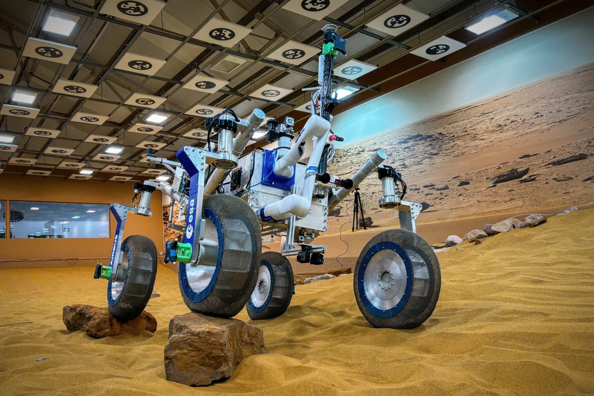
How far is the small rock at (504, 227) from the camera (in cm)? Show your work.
Edge pixels: (492, 230), (513, 223)
Real size: about 30.0 cm
Size in pixels = sqrt((513 - 492)^2 + (230 - 223)^2) = 22 px
Focal length: about 410 px
Distance from the camera = focal length * real size / size in pixels = 410 * 30.0 / 22 = 559.1 cm
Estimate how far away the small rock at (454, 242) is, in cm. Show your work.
Edge pixels: (444, 243), (463, 240)
Real size: about 29.5 cm
Size in pixels = sqrt((463 - 444)^2 + (243 - 240)^2) = 19 px
Distance from the camera = focal length * real size / size in pixels = 410 * 29.5 / 19 = 636.6 cm
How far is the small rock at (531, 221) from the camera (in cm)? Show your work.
Edge pixels: (521, 221), (547, 219)
Real size: about 34.3 cm
Size in pixels = sqrt((547 - 521)^2 + (221 - 219)^2) = 26 px
Distance from the camera = focal length * real size / size in pixels = 410 * 34.3 / 26 = 540.9 cm
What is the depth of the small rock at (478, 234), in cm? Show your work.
Edge pixels: (465, 236), (488, 234)
Real size: about 33.3 cm
Size in pixels = sqrt((488 - 465)^2 + (236 - 234)^2) = 23 px
Distance from the camera = focal length * real size / size in pixels = 410 * 33.3 / 23 = 593.6 cm
